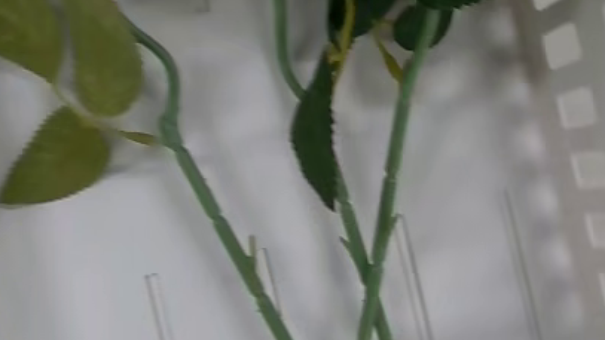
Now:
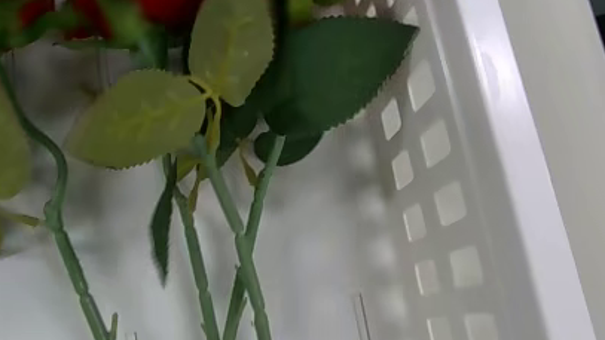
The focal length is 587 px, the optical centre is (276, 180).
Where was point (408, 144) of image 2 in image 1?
[579, 16]
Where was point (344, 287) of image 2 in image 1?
[487, 183]
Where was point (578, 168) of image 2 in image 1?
out of view
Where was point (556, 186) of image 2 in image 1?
out of view
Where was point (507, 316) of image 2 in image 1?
out of view
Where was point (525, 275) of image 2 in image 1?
out of view
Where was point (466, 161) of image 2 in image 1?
out of view
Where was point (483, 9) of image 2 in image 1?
out of view
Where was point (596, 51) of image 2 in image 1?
out of view
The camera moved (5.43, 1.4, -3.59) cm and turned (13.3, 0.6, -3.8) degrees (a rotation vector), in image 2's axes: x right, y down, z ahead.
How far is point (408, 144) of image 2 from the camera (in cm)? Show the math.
In image 1: (579, 16)
Lens distortion: small
Without the rotation = (579, 16) rotated by (-13.3, -0.6, 3.8) degrees = (567, 176)
Shift in x = 567 - 408 = 159 px
Pixels from centre = 567 - 276 = 291 px
Depth = (focal length × move right - pixels from centre × move ahead) / shift = (587 × 5.43 - 291 × (-3.59)) / 159 = (3187.41 - (-1044.69)) / 159 = 4232.1 / 159 = 26.6 cm
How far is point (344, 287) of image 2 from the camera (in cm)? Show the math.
In image 1: (487, 183)
Lens distortion: small
Without the rotation = (487, 183) rotated by (-13.3, -0.6, 3.8) degrees = (481, 336)
Shift in x = 481 - 344 = 137 px
Pixels from centre = 481 - 276 = 205 px
Depth = (focal length × move right - pixels from centre × move ahead) / shift = (587 × 5.43 - 205 × (-3.59)) / 137 = (3187.41 - (-735.95)) / 137 = 3923.36 / 137 = 28.6 cm
